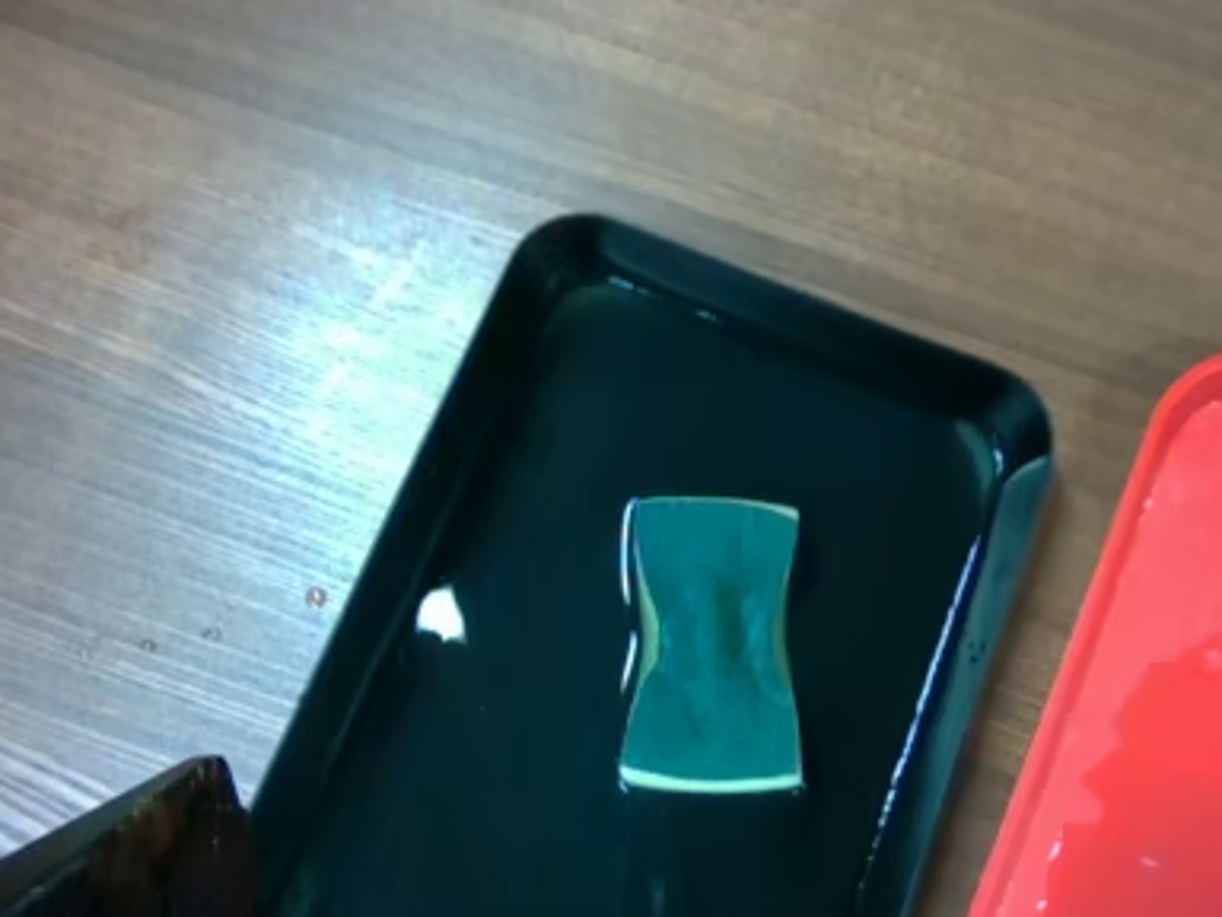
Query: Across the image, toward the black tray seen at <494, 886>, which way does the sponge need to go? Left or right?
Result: left
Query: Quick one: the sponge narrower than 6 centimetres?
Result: yes
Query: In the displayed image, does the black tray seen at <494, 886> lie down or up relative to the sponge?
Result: down
